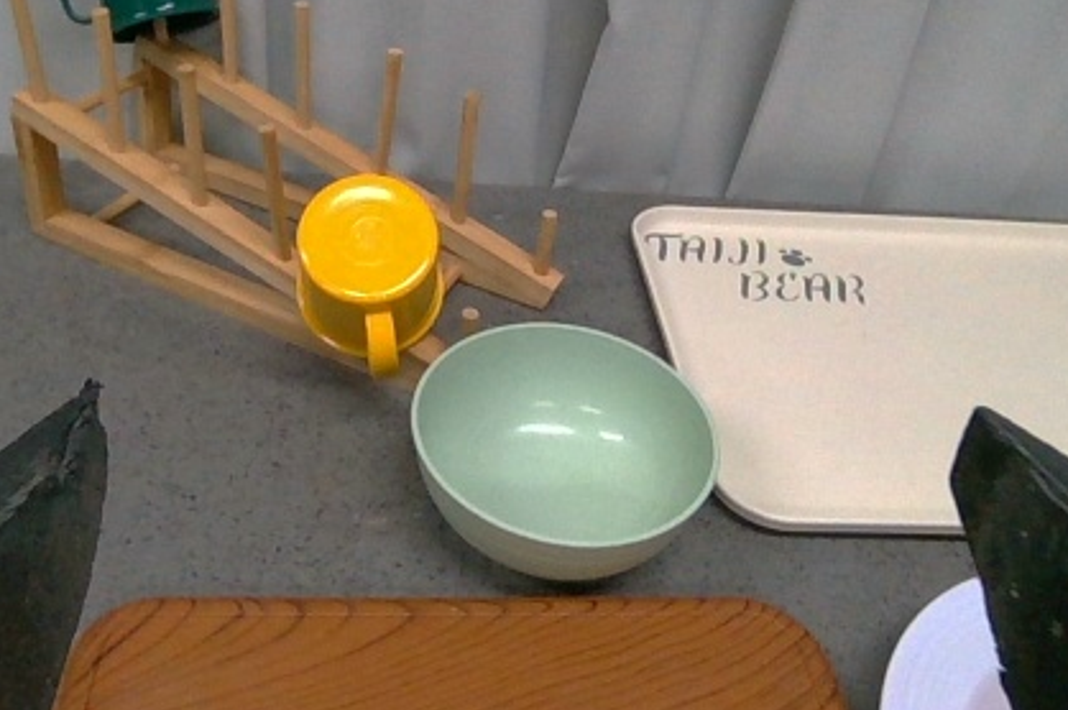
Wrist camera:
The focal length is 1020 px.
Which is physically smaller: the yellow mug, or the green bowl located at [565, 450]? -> The yellow mug
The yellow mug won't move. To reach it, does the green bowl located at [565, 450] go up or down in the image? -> Up
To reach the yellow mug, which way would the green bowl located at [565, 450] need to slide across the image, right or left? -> Left
